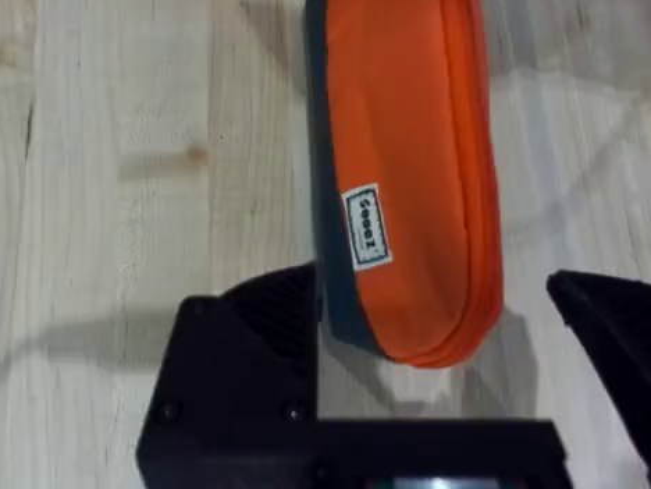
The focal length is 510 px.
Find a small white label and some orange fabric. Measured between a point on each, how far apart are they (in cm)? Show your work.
Small white label: at (370, 250), depth ≈ 22.4 cm
Orange fabric: at (406, 85), depth ≈ 20.9 cm
Difference across the image ≈ 6.9 cm
Depth difference = 22.4 - 20.9 = 1.5 cm
Distance = √(difference across the image² + depth difference²) = √(6.9² + 1.5²) = 7.1 cm
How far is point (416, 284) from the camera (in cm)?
20.6
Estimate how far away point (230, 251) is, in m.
0.263
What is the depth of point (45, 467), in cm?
22.6
